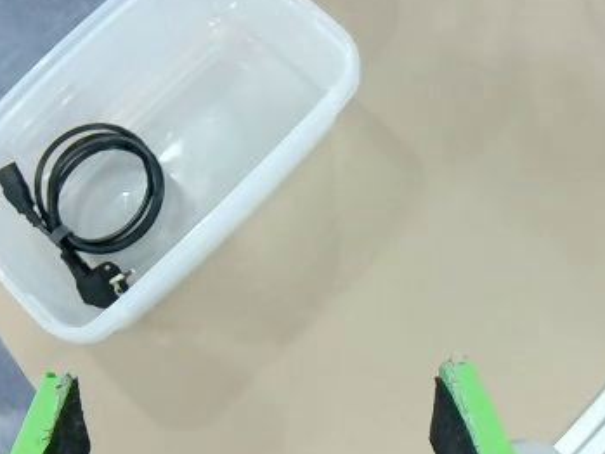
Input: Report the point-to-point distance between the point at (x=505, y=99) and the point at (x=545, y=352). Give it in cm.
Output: 24.5
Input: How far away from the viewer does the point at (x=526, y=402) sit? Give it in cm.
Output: 52.1
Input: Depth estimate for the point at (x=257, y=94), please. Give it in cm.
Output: 59.4
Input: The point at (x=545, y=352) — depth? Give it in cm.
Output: 53.1
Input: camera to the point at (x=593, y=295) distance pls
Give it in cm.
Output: 54.1
